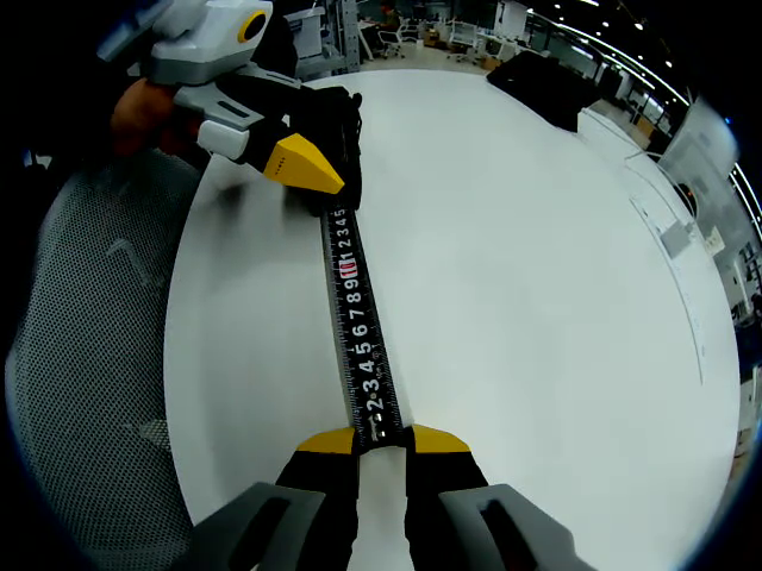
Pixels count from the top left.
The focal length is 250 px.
I'd like the distance from the camera to the tape measure.
1: 7.5 cm
2: 3.1 cm
3: 11.8 cm
4: 4.8 cm
3: 11.8 cm
Does the tape measure have a width larger than 5 cm?
1: No
2: Yes
1: No
